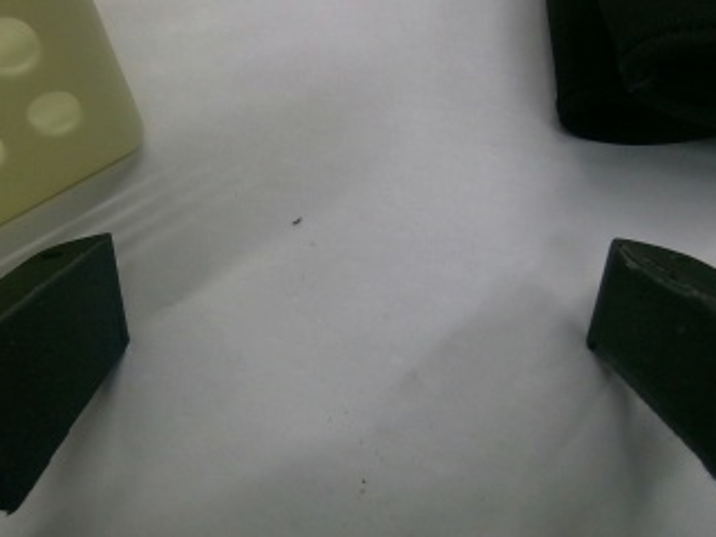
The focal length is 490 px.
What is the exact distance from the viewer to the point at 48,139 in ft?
0.299

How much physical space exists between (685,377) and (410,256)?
5.2 centimetres

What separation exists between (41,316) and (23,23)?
0.156 ft

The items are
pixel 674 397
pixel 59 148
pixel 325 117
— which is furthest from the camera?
pixel 325 117

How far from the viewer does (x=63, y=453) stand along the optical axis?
0.280 feet

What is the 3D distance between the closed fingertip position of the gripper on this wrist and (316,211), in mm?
11

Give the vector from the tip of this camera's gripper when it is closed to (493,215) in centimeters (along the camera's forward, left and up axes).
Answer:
(0.3, -3.2, 0.7)

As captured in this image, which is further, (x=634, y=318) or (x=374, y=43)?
(x=374, y=43)

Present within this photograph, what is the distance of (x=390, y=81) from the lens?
12.5 centimetres

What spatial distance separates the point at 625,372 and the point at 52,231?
11.4 centimetres

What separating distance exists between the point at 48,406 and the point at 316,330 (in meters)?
0.048

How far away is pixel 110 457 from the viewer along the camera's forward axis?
0.280 feet

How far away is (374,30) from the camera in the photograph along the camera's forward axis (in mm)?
132

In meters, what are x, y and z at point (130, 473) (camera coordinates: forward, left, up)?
(0.085, 0.041, -0.037)

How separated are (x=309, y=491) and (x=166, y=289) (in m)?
0.049

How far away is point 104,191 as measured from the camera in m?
0.106

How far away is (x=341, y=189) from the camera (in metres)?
0.111

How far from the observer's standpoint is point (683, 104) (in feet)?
0.318

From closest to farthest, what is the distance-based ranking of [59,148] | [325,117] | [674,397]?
[674,397] → [59,148] → [325,117]

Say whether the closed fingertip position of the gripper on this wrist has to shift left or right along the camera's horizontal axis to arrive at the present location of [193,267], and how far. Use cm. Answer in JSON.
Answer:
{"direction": "left", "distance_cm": 3.2}

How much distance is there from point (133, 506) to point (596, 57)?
5.28 inches

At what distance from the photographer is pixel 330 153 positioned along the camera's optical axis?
4.51 inches

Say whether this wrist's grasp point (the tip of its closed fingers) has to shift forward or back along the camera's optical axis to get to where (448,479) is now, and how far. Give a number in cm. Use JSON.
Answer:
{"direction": "back", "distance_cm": 2.0}

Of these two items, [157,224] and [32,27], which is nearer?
[32,27]

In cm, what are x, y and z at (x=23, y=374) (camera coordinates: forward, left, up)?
(6.1, 4.4, -1.4)

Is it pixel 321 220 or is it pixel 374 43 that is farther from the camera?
pixel 374 43

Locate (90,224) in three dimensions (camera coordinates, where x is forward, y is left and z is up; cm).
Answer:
(10.3, 5.9, 1.0)
